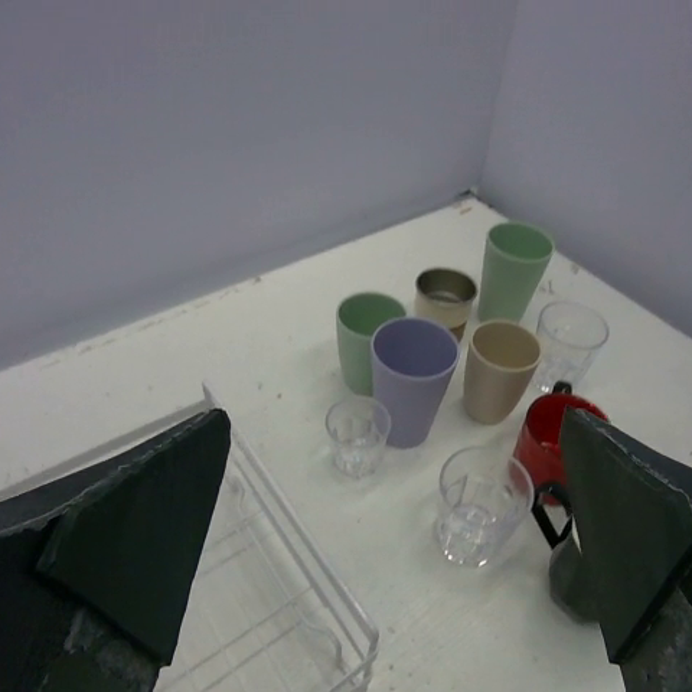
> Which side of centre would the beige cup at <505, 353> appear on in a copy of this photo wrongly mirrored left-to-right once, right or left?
left
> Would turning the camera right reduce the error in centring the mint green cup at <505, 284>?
yes
